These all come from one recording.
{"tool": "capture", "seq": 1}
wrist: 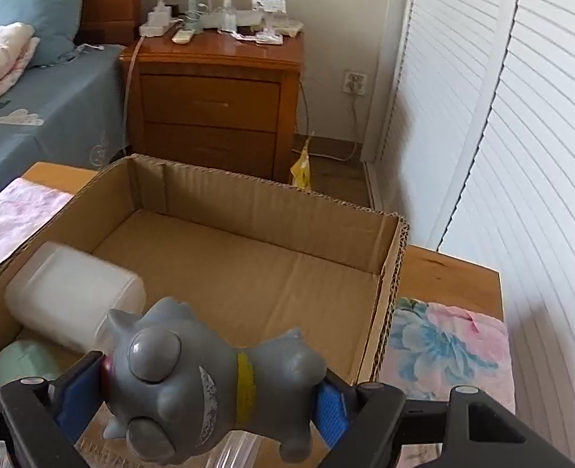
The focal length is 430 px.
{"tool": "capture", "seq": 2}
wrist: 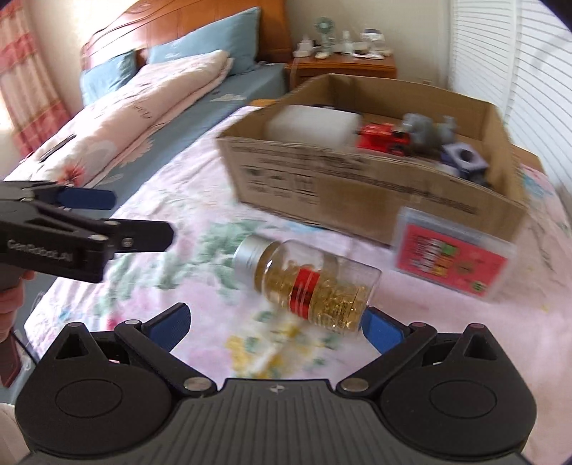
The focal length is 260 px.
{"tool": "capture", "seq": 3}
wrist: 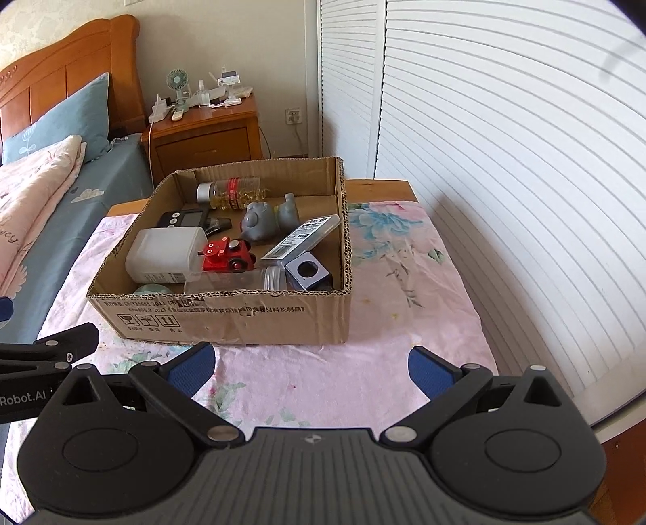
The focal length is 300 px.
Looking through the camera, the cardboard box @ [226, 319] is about 9.6 inches away.
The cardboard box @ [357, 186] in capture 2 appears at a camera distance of 6.9 inches.
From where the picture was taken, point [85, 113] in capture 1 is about 35.8 inches away.
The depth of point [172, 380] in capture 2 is 2.2 inches.
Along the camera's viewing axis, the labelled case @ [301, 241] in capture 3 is 11.8 inches out.
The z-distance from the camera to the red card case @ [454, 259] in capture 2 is 5.9 inches.
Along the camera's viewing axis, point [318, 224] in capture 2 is 9.0 inches out.
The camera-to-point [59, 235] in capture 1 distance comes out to 11.9 inches.
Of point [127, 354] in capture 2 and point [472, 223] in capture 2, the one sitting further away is point [472, 223] in capture 2.
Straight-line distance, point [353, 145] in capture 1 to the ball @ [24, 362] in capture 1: 59.0 inches.
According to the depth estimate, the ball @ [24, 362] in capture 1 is 9.2 inches from the camera.
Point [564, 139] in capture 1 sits 16.8 inches from the camera.
